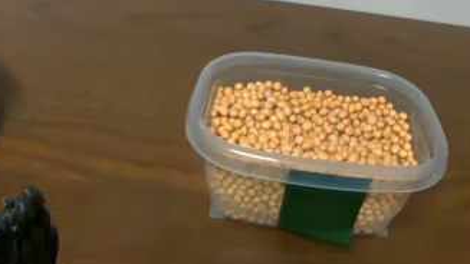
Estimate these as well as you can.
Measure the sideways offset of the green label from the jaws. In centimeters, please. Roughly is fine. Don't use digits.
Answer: right by three centimetres
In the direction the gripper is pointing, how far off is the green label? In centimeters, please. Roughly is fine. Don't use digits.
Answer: fifteen centimetres
